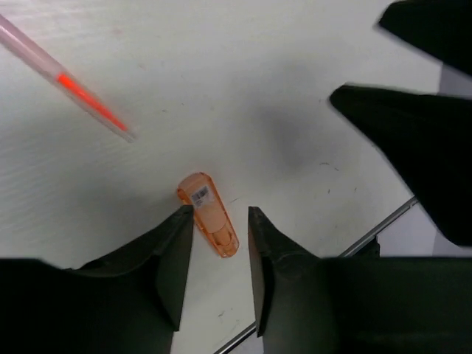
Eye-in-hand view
With respect to the TCP, which is closer, the thin orange pen at (77, 90) or the chunky orange marker at (209, 224)?
the chunky orange marker
